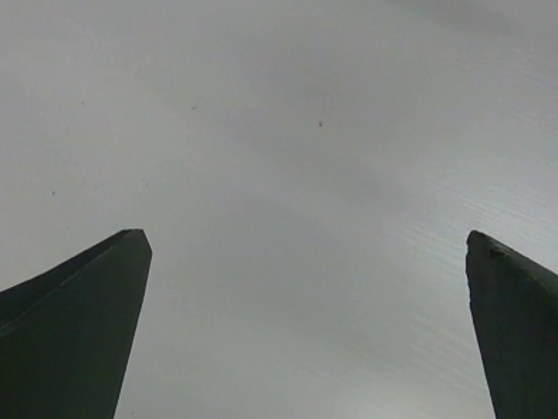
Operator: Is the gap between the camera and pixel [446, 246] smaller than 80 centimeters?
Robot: Yes.
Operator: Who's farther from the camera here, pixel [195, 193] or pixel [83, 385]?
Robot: Pixel [195, 193] is the more distant one.
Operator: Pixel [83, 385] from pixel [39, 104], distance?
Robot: Best guess: 35.4 centimeters.
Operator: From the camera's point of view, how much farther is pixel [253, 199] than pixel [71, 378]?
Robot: About 27.8 centimeters.
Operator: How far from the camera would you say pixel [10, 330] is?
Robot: Estimated at 8.6 centimeters.
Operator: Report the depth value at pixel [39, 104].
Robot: That's 41.6 centimeters.
